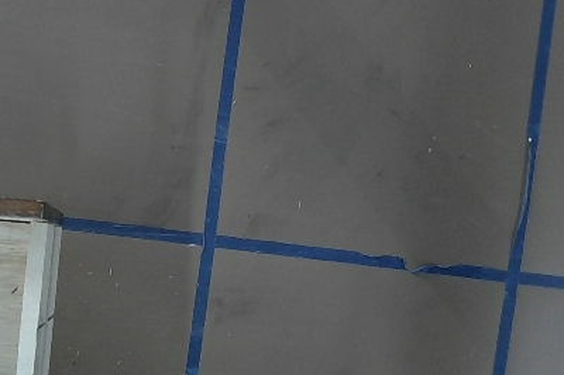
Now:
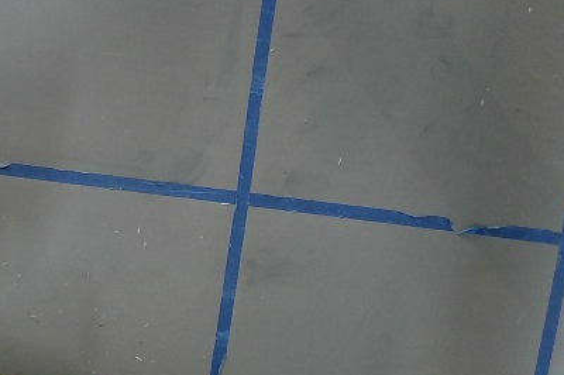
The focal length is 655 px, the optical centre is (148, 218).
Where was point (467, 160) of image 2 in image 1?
[417, 203]
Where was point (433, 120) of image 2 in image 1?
[385, 166]
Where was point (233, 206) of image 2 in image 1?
[200, 248]
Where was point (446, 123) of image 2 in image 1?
[397, 169]
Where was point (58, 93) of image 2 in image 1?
[34, 142]
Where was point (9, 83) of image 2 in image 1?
out of view
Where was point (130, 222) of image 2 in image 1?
[102, 263]
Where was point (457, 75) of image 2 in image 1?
[406, 125]
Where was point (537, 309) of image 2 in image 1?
[488, 343]
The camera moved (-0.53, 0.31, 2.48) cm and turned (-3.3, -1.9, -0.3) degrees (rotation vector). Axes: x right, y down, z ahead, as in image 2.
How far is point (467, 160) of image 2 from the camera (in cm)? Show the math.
Same point in image 1: (417, 203)
Lens distortion: small
Without the rotation = (417, 203) rotated by (3.3, 1.9, 0.3) degrees = (444, 166)
Disparity in x = 444 - 467 = -23 px
Pixels from centre = 444 - 148 = 296 px
Depth = (focal length × move right - pixels from centre × move ahead) / disparity = (655 × (-0.53) - 296 × 2.48) / (-23) = (-347.15 - 734.08) / (-23) = -1081.23 / (-23) = 47.0 cm
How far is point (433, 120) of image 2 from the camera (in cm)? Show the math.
Same point in image 1: (385, 166)
Lens distortion: small
Without the rotation = (385, 166) rotated by (3.3, 1.9, 0.3) degrees = (412, 128)
Disparity in x = 412 - 433 = -21 px
Pixels from centre = 412 - 148 = 264 px
Depth = (focal length × move right - pixels from centre × move ahead) / disparity = (655 × (-0.53) - 264 × 2.48) / (-21) = (-347.15 - 654.72) / (-21) = -1001.87 / (-21) = 47.7 cm
